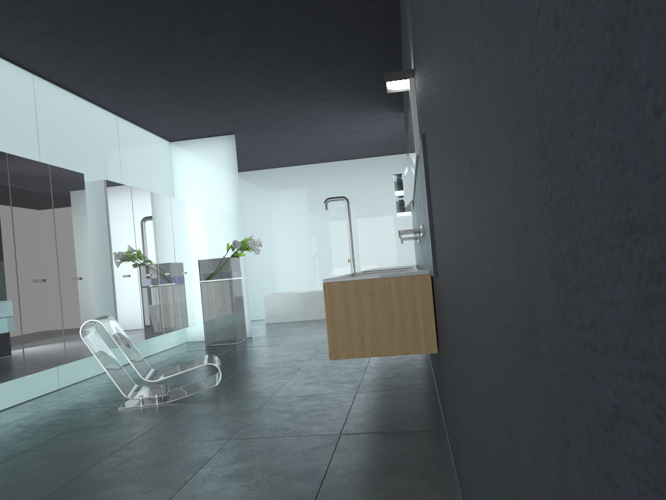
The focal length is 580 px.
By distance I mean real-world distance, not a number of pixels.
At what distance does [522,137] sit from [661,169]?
0.39 meters

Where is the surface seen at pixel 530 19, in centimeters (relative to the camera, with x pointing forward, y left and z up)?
(62, -21, 26)

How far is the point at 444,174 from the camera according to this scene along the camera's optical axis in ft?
6.67

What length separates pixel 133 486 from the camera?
334 cm

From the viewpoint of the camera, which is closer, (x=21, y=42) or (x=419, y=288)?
(x=419, y=288)

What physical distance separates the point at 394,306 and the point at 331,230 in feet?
34.4

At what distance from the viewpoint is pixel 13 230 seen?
5.71 m

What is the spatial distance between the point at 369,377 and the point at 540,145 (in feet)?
17.8

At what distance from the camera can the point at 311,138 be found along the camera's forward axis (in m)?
11.7

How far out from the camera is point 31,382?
6.37 m

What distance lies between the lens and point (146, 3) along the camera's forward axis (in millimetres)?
5430

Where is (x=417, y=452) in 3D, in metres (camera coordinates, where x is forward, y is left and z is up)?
(3.49, -0.51, -1.15)

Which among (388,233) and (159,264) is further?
(388,233)

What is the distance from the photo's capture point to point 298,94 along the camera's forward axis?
8.66 m

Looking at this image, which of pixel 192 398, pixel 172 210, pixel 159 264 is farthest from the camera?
pixel 172 210

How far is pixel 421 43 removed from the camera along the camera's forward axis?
2.76 meters

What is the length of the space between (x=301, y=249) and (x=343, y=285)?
10.5m

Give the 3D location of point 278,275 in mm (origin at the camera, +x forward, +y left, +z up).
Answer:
(14487, 1364, -330)

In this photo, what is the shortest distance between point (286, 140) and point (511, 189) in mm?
11089

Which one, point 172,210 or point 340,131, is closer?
point 172,210

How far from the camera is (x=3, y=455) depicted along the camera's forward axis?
13.9ft

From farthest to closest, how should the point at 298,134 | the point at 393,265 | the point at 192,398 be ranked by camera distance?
the point at 393,265, the point at 298,134, the point at 192,398

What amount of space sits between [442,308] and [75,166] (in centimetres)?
629
